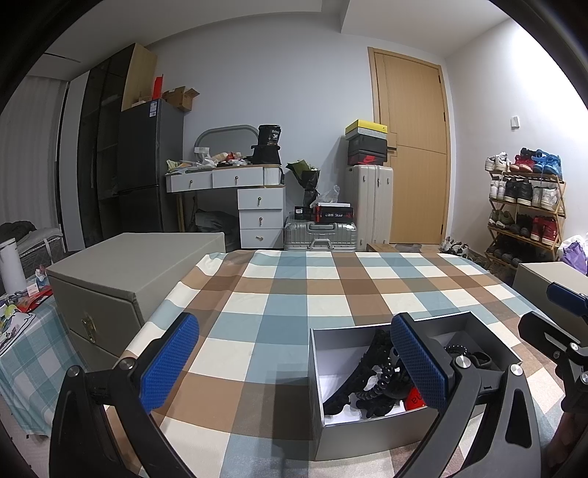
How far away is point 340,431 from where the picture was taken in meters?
0.096

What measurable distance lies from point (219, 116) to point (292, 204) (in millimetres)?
1138

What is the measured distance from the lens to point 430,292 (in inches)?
14.21

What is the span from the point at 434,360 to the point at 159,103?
211.7cm

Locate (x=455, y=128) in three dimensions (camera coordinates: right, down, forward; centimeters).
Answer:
(175.6, -134.2, 172.9)

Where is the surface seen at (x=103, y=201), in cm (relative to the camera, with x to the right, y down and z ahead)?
(-192.6, -50.1, 162.7)

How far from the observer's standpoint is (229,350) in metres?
0.236

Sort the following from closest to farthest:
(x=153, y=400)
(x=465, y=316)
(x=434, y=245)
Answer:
(x=153, y=400)
(x=465, y=316)
(x=434, y=245)

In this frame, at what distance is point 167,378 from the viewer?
0.063 metres

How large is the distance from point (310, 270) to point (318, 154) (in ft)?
5.674

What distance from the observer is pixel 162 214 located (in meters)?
1.630

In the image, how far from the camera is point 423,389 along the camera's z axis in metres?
0.062

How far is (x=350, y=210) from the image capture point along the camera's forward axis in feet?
4.602

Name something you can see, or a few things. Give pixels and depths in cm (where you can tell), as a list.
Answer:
- shoe rack [522, 206]
- brass latch [90, 329]
- black spiral coil [382, 382]: 15.0 cm
- dresser [254, 206]: 162.4 cm
- open grey box [371, 430]: 9.8 cm

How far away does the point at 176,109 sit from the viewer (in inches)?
62.99

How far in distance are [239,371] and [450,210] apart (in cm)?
260.1

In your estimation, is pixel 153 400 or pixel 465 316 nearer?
pixel 153 400

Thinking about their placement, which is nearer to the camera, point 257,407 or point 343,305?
point 257,407
